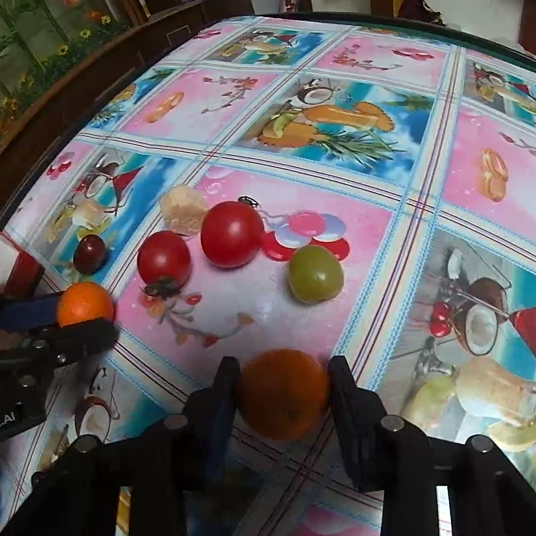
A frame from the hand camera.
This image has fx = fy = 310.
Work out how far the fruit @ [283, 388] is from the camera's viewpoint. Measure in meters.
0.098 meters
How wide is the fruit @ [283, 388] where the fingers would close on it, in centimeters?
3.2 centimeters
